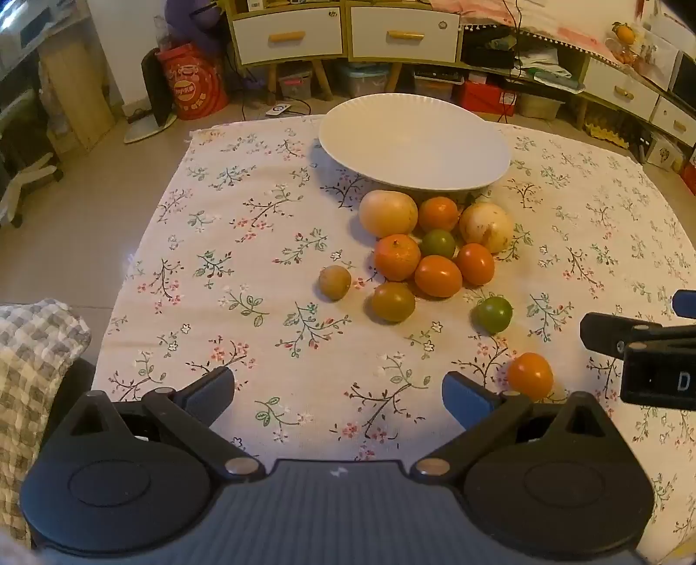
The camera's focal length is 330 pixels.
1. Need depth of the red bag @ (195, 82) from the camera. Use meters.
It's about 0.961 meters away.
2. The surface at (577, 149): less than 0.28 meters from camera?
no
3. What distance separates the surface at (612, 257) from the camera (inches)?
10.1 inches, roughly.
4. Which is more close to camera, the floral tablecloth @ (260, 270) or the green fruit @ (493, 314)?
The closer one is the green fruit.
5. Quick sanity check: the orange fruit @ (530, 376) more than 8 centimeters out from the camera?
yes
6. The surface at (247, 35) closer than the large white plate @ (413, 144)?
no
